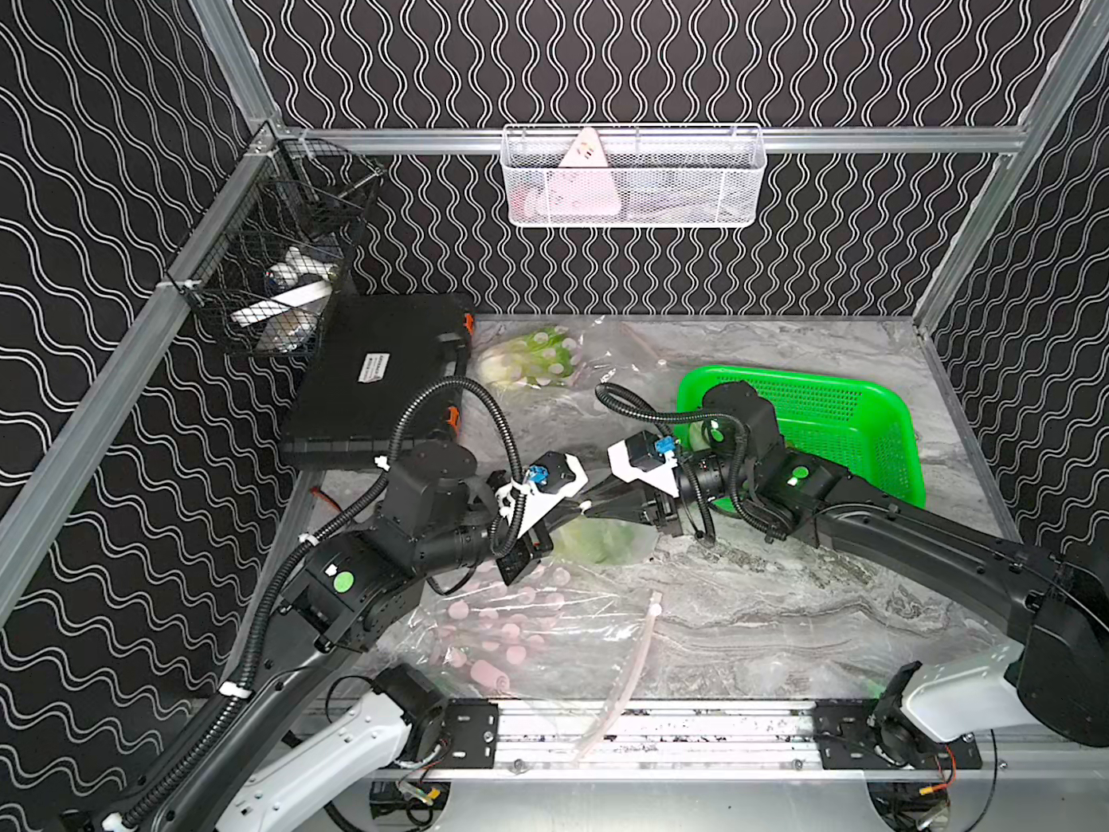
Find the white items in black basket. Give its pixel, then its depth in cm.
(298, 288), 76.5 cm
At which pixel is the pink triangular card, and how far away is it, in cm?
(584, 183), 88.2 cm
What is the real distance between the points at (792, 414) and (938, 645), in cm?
40.3
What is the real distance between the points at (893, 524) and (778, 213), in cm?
71.0
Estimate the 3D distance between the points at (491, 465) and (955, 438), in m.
0.81
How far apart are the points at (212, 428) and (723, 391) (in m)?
0.70
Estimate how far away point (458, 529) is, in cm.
55.7
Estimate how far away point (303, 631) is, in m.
0.45
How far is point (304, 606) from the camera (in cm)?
45.7
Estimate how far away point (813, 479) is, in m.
0.59
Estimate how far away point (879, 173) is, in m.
1.02
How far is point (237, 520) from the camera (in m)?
0.87
